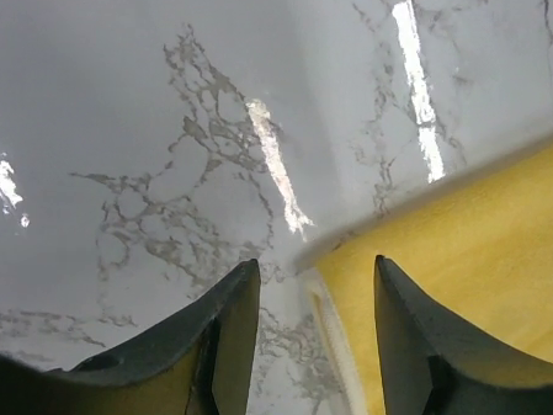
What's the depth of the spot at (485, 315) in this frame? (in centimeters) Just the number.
22.2
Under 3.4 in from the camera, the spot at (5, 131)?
No.
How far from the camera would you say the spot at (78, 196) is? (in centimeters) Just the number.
15.3
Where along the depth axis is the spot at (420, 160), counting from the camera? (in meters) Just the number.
0.195
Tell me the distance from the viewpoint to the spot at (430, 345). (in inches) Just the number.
3.2
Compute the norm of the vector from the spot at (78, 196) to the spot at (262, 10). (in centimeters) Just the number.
8.2
